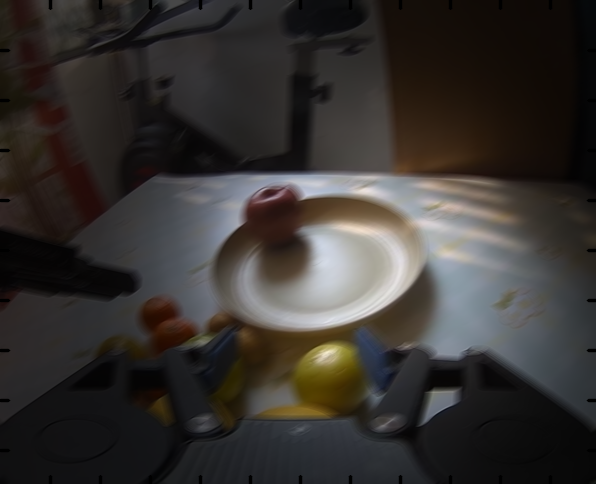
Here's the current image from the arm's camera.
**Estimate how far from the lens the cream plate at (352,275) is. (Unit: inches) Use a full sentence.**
The depth at the cream plate at (352,275) is 11.0 in.

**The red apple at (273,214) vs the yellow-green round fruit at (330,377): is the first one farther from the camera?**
yes

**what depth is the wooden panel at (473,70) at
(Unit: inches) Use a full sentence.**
Looking through the camera, the wooden panel at (473,70) is about 13.8 in away.

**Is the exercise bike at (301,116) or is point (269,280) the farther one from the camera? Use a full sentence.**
From the camera's viewpoint, the farther of the exercise bike at (301,116) and point (269,280) is the exercise bike at (301,116).

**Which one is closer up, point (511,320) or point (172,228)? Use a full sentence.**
Measured from the camera, the closer of point (511,320) and point (172,228) is point (511,320).

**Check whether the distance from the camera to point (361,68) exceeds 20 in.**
yes

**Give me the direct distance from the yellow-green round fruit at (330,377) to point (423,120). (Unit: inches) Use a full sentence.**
The actual distance between the yellow-green round fruit at (330,377) and point (423,120) is close to 16.3 in.

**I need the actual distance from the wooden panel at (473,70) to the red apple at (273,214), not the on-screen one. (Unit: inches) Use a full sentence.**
The segment joining the wooden panel at (473,70) and the red apple at (273,214) has a length of 14.2 in.

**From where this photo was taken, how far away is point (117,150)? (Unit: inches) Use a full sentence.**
The distance between the lens and point (117,150) is 48.1 in.

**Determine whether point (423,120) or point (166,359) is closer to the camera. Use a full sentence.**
Checking point (423,120) against point (166,359), the one with less depth is point (166,359).

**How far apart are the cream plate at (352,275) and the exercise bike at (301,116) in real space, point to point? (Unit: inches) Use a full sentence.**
A straight line from the cream plate at (352,275) to the exercise bike at (301,116) would be 25.4 in long.

